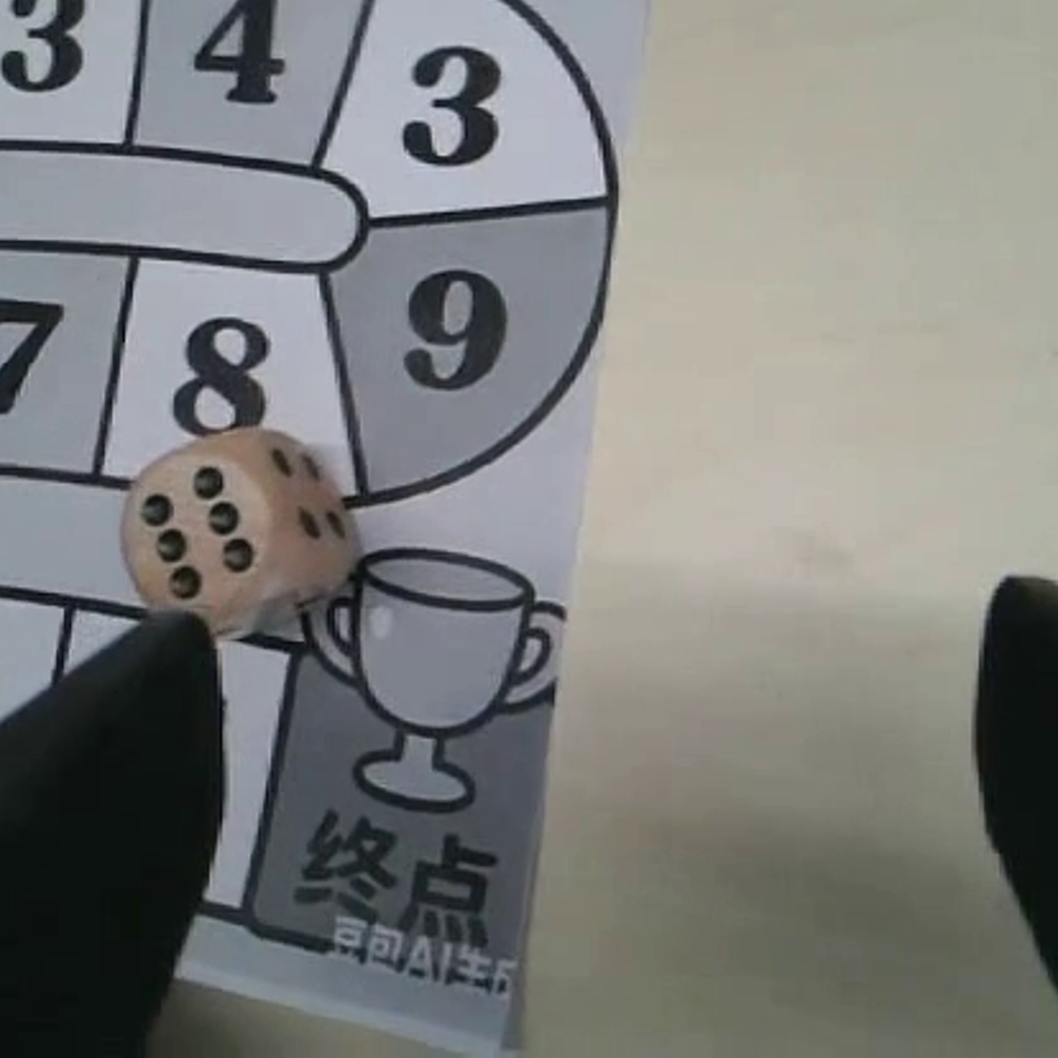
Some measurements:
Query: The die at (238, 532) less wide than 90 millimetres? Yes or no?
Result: Yes.
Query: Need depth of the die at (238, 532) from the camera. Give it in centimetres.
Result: 20.0
